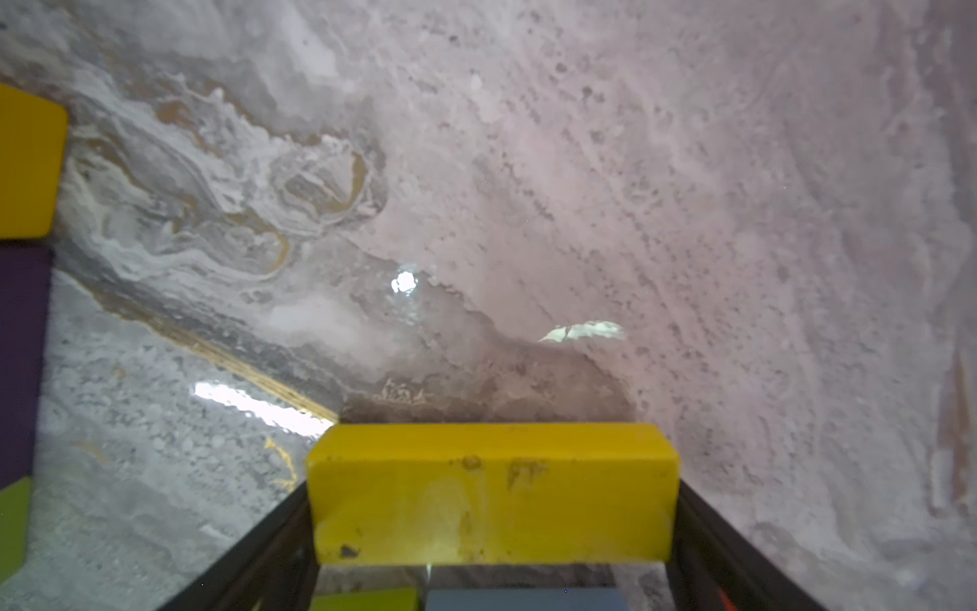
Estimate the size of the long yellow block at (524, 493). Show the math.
True size ≈ 8.8 cm
Edge pixels: (309, 495), (677, 492)
Apparent size = √((677 - 309)² + (495 - 492)²) = 368 px
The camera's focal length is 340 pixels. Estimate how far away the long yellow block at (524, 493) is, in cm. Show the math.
Distance from the camera = focal length × true size / apparent size = 340 × 8.8 / 368 = 8.1 cm
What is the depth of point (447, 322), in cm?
9.3
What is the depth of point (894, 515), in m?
0.109
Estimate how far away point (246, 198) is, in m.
0.085
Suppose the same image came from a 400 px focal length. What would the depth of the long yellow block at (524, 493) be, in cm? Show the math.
Distance from the camera = focal length × true size / apparent size = 400 × 8.8 / 368 = 9.6 cm
